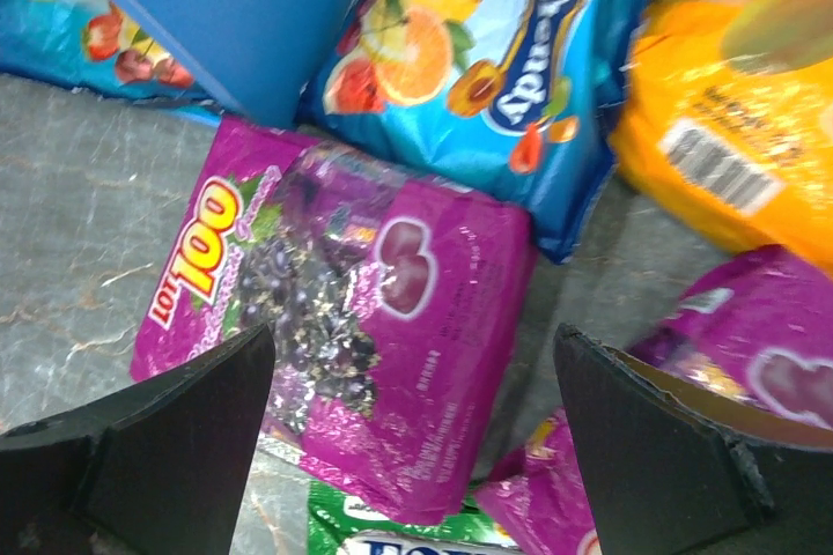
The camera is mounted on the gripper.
left or right: which way does the orange bag located at (761, 135) go to reach the purple grape bag located at (377, 259)?
Answer: Left
To reach the glossy purple grape-printed pouch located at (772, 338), does the purple grape bag located at (377, 259) need to go left or right, judging by the image?
Answer: Right
Does the orange bag located at (761, 135) need to move down or up in the image so that it reaches the glossy purple grape-printed pouch?
Answer: Down
Considering the gripper fingers open to 40 cm, is the purple grape bag located at (377, 259) too wide to fit between them?
Answer: No
Is the orange bag located at (761, 135) located up or down from the purple grape bag located at (377, 259), as seen in the picture?
Answer: Up
